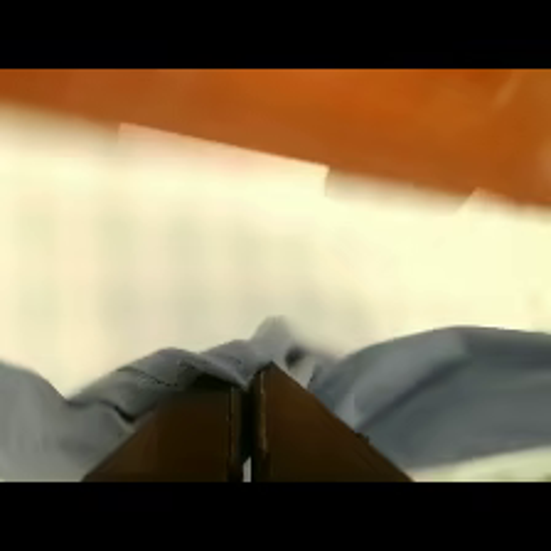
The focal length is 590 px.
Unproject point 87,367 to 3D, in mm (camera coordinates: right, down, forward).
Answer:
(-158, 77, 552)

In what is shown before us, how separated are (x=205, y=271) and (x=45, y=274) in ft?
0.562

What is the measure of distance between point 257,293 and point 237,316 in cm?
4.0

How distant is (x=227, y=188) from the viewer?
2.309ft

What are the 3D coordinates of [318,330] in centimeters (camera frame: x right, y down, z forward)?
(7.3, 5.5, 70.4)

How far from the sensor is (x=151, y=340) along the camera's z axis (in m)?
0.593

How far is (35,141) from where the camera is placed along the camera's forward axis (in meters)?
0.592

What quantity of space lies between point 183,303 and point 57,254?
0.449 feet

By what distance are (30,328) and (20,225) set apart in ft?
0.319

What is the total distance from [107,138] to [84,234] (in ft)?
0.403

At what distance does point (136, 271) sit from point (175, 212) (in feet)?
0.279

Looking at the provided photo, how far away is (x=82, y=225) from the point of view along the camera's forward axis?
0.582 m

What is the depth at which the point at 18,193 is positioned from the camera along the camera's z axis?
1.816 feet

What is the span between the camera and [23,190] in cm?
55.6

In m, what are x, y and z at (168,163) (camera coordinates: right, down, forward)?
(-0.100, -0.138, 0.670)

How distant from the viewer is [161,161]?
0.666 meters

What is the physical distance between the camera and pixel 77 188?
1.946ft

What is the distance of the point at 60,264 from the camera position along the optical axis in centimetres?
56.2
